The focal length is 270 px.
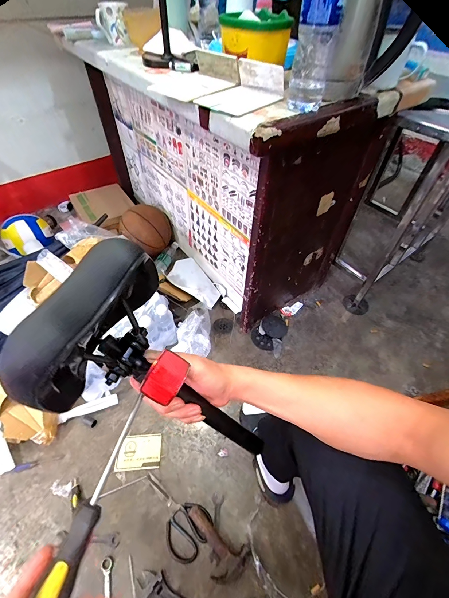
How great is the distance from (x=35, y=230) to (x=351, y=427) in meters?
1.390

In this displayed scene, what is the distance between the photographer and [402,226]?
4.493 ft

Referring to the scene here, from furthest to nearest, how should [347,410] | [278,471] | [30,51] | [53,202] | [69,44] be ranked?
[53,202] > [30,51] > [69,44] > [278,471] > [347,410]

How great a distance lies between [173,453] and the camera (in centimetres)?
82.9

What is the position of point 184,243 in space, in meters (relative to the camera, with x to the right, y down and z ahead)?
(-0.191, -0.262, 1.304)

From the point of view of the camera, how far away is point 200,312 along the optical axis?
109.0 centimetres

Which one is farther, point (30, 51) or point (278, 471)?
point (30, 51)

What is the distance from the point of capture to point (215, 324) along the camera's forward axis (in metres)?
1.100

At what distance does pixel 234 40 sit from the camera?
56.9 centimetres

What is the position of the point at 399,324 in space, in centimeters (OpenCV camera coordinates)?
(73.8, 10.9, 115.9)

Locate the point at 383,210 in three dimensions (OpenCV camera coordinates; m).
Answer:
(0.884, -0.492, 1.528)

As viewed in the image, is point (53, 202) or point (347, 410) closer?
point (347, 410)

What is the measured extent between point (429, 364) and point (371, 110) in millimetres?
916

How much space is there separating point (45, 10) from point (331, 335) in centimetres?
166.8

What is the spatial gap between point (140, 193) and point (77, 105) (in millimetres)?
466

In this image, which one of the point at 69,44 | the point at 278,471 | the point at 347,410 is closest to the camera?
the point at 347,410

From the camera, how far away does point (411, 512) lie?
35.8cm

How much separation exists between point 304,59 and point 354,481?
0.658 meters

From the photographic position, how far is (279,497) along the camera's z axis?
73.4 centimetres

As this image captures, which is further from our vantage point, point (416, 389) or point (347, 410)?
point (416, 389)

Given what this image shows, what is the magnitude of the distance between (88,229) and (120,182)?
54.1 centimetres

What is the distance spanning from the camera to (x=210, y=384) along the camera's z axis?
342mm

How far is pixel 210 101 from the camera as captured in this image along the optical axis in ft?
1.844
